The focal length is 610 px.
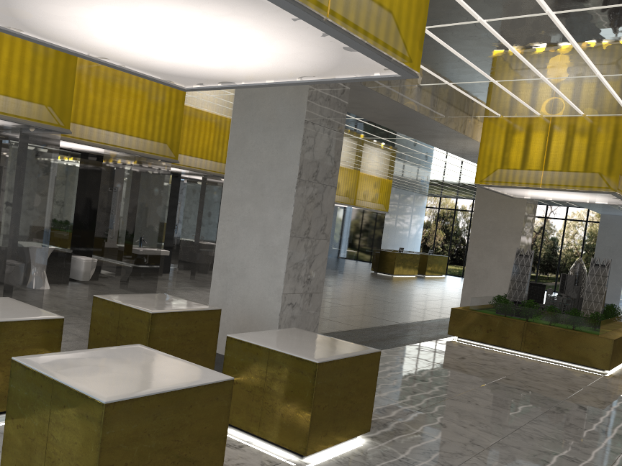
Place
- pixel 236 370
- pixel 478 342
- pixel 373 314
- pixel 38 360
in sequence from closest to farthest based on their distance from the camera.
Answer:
pixel 38 360 → pixel 236 370 → pixel 478 342 → pixel 373 314

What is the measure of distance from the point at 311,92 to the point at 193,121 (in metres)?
9.49

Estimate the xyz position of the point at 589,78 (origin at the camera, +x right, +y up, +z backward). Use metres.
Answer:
(4.96, 2.83, -12.71)

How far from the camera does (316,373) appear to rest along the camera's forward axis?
22.3ft

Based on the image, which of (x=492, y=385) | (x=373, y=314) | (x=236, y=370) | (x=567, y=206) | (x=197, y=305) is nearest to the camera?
(x=236, y=370)

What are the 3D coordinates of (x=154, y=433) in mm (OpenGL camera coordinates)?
(-1234, -1599, -4728)

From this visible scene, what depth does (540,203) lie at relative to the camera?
4672 centimetres

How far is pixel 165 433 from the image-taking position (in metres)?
4.83

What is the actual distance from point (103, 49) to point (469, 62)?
807 cm

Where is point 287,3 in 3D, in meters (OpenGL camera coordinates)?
(-0.17, 1.60, -4.36)

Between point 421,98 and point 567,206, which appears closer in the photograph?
point 421,98

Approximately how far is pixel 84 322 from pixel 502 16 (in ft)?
30.1

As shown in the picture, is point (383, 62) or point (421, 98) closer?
point (383, 62)

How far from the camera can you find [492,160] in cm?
1713

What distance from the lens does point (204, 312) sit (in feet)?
29.9

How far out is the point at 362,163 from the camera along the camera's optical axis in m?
31.8

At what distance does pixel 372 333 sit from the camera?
54.6ft

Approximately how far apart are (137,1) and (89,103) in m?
10.4

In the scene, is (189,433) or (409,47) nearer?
(189,433)

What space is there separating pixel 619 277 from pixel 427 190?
479 inches

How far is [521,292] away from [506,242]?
394cm

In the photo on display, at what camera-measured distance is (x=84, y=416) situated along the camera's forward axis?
435cm

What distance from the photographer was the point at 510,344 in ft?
55.8
